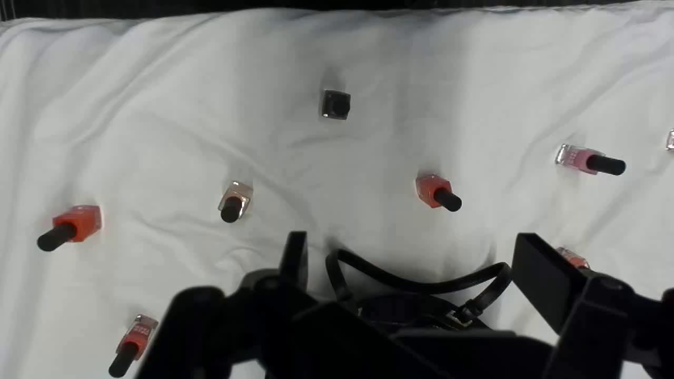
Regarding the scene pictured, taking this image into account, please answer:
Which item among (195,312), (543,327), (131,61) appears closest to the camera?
(195,312)

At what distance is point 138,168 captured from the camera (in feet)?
1.390

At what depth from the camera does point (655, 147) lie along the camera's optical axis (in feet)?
1.638

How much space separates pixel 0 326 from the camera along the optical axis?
1.437 ft

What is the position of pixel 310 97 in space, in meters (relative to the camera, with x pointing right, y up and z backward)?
(-0.031, 0.105, -0.431)

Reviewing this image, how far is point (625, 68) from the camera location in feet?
1.537

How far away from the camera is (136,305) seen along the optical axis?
461mm

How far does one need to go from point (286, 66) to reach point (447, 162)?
221 mm

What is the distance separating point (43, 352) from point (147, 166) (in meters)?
0.263

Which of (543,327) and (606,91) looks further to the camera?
(543,327)

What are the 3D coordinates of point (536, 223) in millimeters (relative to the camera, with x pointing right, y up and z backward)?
(258, -42, -506)

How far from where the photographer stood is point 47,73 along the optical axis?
1.278 ft

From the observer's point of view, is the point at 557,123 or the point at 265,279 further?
the point at 557,123

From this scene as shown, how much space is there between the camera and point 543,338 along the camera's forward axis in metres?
0.553

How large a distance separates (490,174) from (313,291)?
0.874 ft

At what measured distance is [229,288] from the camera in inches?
18.59

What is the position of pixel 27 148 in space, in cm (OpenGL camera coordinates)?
(-32.4, 4.5, -40.2)

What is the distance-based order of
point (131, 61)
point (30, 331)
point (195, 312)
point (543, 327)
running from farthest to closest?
point (543, 327) → point (30, 331) → point (131, 61) → point (195, 312)

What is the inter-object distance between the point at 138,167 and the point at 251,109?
13.9 centimetres

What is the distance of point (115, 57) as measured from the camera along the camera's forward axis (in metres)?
0.394

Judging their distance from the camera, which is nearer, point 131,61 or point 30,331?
point 131,61

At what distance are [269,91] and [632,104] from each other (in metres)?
0.444

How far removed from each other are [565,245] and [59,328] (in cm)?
64.2
